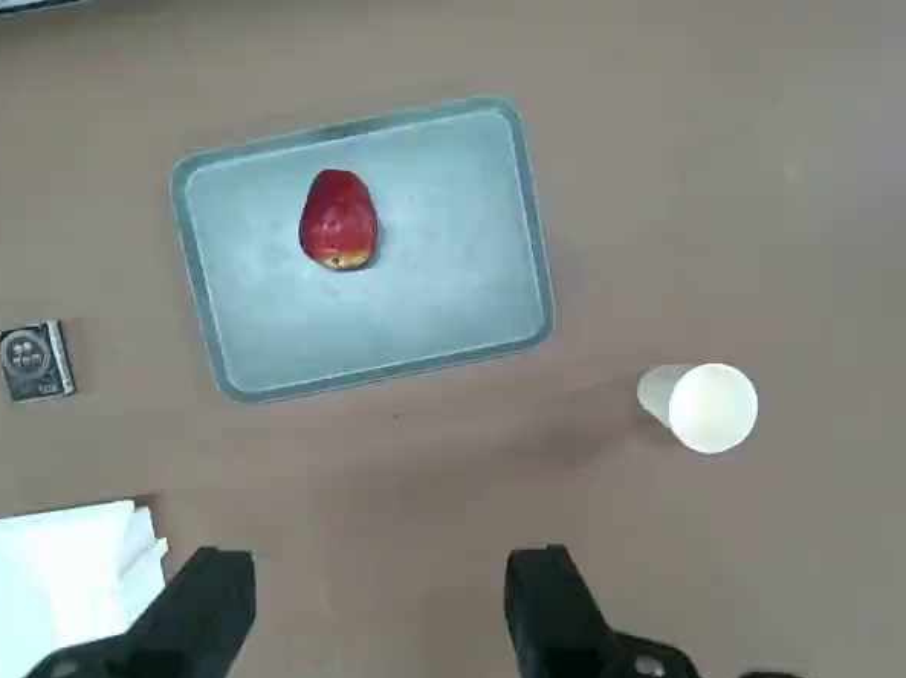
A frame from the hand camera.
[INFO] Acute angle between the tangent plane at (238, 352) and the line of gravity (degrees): 89
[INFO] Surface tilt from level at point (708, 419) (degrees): 2
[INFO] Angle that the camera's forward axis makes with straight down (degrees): 5
